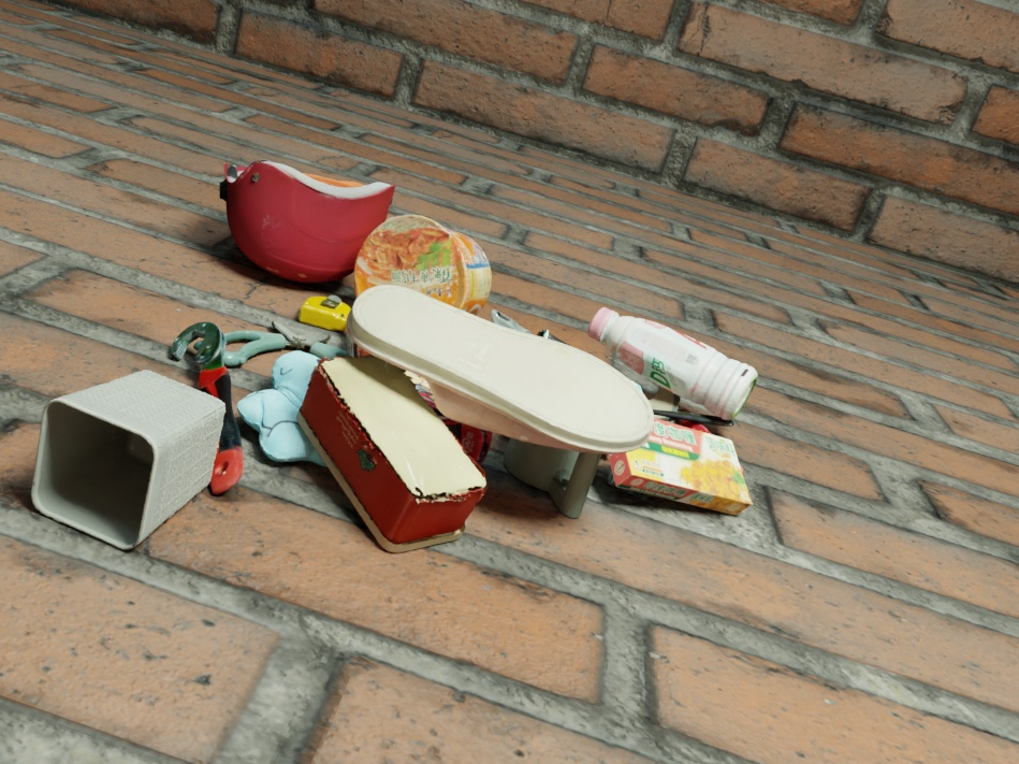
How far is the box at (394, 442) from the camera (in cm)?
81.0
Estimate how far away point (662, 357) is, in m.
1.12
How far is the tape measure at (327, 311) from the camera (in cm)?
116.1
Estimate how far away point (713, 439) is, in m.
1.09
